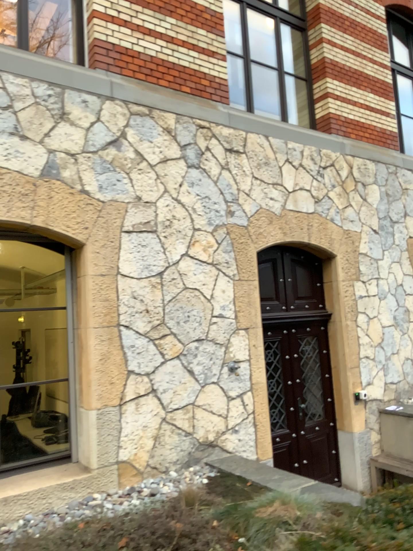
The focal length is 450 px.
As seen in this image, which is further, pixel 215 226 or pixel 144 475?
pixel 215 226

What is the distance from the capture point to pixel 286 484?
3.36 metres

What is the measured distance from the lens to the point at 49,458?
147 inches

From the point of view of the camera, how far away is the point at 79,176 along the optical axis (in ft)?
12.6

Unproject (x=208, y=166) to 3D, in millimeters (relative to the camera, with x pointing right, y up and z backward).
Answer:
(32, 1068, -4664)

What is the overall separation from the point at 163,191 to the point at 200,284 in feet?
3.13

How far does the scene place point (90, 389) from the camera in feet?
12.4

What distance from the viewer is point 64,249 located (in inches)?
152

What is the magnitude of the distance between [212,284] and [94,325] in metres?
1.27

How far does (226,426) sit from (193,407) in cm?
44

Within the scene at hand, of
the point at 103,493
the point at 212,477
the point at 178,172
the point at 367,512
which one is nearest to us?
the point at 367,512

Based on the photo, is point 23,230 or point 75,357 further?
point 75,357

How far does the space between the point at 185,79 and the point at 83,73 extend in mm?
1143

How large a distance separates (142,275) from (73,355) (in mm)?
901

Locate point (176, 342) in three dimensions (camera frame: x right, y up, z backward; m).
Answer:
(-0.27, -0.67, -4.19)

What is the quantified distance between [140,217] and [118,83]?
1.25 metres

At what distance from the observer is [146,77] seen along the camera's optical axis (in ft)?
14.8

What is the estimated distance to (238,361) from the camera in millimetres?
4582

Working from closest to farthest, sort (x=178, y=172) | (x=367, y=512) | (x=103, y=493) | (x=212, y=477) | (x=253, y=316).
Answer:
(x=367, y=512) → (x=103, y=493) → (x=212, y=477) → (x=178, y=172) → (x=253, y=316)

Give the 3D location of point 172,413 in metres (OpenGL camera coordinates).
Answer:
(-0.30, -1.29, -4.07)

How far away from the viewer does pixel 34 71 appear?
12.1 ft

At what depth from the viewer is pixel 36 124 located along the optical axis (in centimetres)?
366

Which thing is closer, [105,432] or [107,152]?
[105,432]
